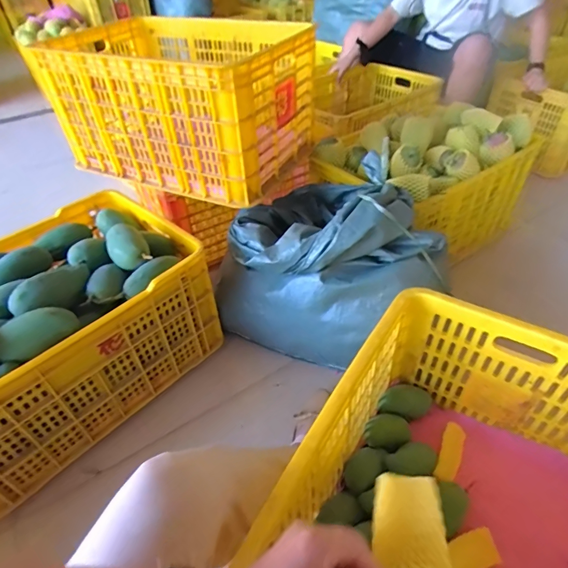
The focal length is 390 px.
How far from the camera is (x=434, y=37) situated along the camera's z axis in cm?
177.9

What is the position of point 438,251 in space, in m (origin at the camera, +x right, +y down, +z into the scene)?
(0.322, -0.068, 0.820)

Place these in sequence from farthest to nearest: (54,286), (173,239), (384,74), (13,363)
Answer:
1. (384,74)
2. (173,239)
3. (54,286)
4. (13,363)

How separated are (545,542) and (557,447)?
0.165 m

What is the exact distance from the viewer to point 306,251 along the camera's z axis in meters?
0.764

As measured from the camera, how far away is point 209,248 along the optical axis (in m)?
1.245

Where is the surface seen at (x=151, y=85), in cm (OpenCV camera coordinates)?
(-28.2, -42.2, 83.5)

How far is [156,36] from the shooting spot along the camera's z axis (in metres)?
1.234

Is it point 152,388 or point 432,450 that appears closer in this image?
point 432,450

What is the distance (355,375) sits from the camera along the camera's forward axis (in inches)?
22.62

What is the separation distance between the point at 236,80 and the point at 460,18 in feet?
4.832

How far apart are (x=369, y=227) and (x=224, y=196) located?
376 millimetres

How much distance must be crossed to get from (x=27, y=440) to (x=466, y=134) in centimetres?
126.9

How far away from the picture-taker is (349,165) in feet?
3.750

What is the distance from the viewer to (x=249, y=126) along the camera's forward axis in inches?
32.50

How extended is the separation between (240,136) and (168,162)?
9.05 inches

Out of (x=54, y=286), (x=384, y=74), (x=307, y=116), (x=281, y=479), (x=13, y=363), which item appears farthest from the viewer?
(x=384, y=74)

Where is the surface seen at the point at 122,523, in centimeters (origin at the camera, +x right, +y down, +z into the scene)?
(-15.8, 23.5, 38.6)

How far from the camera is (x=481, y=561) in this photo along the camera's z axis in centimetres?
62.2

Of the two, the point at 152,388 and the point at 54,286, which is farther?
the point at 152,388

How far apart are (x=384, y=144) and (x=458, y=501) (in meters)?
0.695

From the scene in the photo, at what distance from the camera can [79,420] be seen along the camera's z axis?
77.6cm

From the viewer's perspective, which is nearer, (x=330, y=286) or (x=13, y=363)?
(x=13, y=363)
